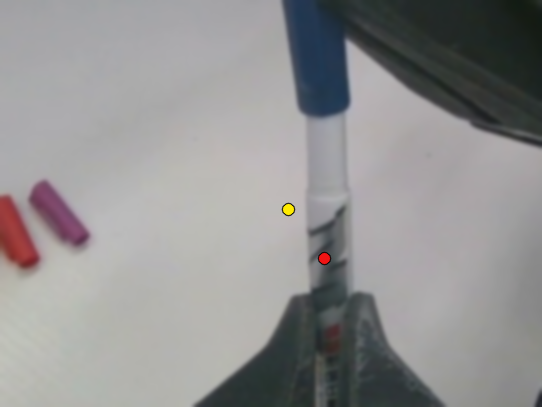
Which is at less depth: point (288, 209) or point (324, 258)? point (324, 258)
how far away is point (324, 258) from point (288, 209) 29.5 cm
